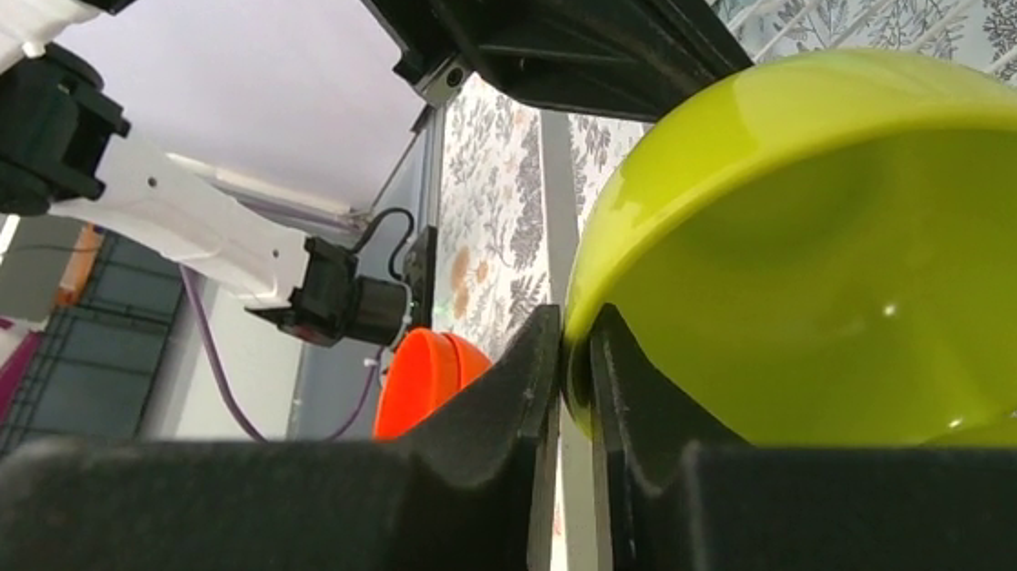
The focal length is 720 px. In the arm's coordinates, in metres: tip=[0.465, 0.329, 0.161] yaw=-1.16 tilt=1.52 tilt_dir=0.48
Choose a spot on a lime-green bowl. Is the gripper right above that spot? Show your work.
Lime-green bowl: pixel (861, 245)
Where the gripper would land: (808, 392)
Error right in the image ~ 0.027 m
Error up in the image ~ 0.030 m
Image right, in the arm's axes = (cos(yaw), sin(yaw)) = (cos(-1.16), sin(-1.16)) = (0.399, -0.917)
Image up, in the arm's axes = (-sin(yaw), cos(yaw)) = (0.917, 0.399)
Move = error right * image right + error up * image up = 0.027 * (0.399, -0.917) + 0.030 * (0.917, 0.399) = (0.038, -0.013) m
Goal = tip + move = (0.465, 0.329) + (0.038, -0.013) = (0.503, 0.316) m
Length of the move = sqrt(0.038**2 + (-0.013)**2) = 0.040 m
Lined up (within 0.02 m)? 0.040 >= 0.02, so no
